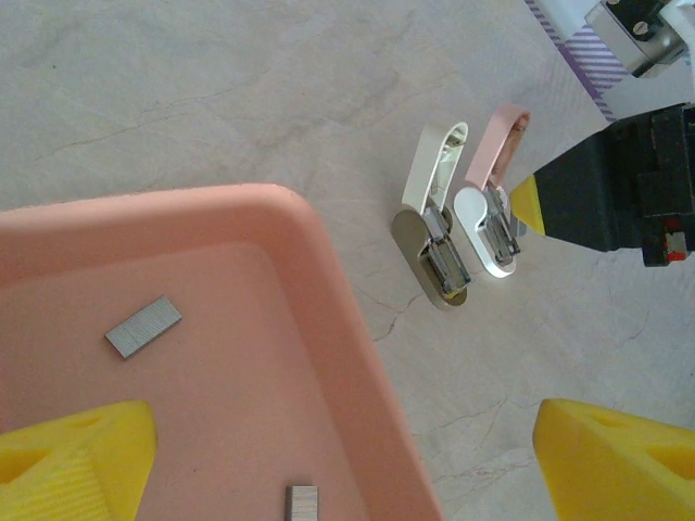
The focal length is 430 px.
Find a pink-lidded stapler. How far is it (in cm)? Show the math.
Location: (481, 203)
Endpoints: (484, 265), (495, 112)
Span in pixels = sqrt((495 - 484)**2 + (265 - 112)**2) = 153 px
Actual span ~ 9.9 cm
Depth = focal length * actual span / span in pixels = 430 * 9.9 / 153 = 27.8 cm
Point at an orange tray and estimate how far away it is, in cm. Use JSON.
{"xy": [266, 390], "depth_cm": 18.8}
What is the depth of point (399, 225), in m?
0.26
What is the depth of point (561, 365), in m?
0.29
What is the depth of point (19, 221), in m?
0.13
